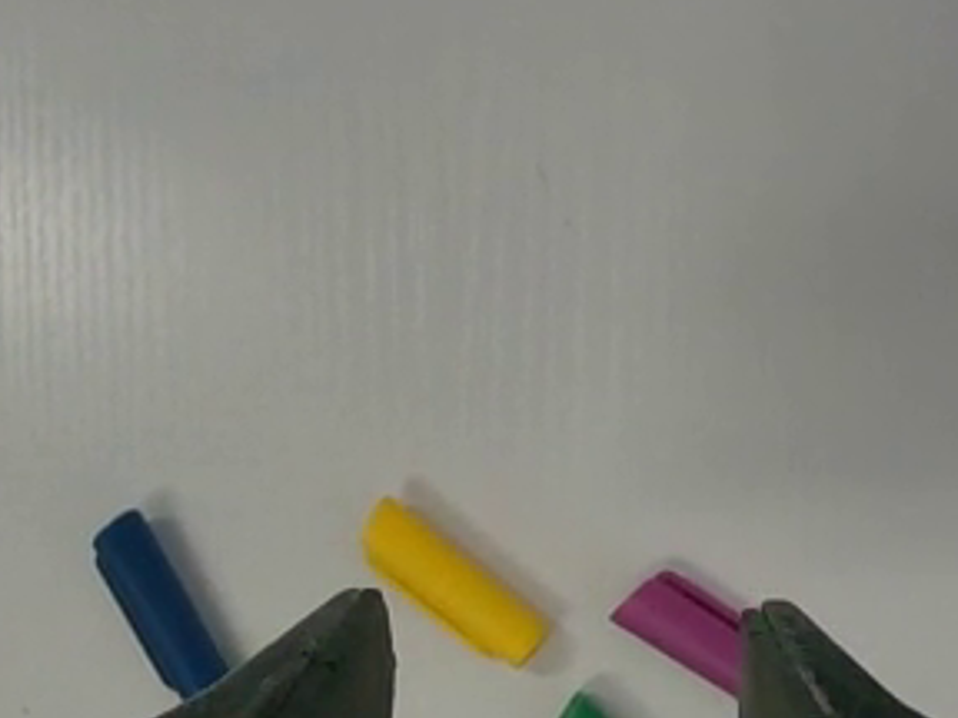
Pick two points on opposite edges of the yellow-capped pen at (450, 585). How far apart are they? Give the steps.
Physical span ≈ 4.2 cm
Opposite edges: (368, 520), (534, 653)
Span in the image = sqrt((534 - 368)^2 + (653 - 520)^2) = 213 px
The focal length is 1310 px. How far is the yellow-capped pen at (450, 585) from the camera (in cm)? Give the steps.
Distance from the camera = focal length * physical span / span in the image = 1310 * 4.2 / 213 = 25.8 cm
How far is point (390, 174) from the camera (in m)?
0.266
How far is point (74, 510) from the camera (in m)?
0.270
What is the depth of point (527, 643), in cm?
25.3
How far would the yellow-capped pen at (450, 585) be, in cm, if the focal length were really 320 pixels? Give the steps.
Distance from the camera = focal length * physical span / span in the image = 320 * 4.2 / 213 = 6.3 cm
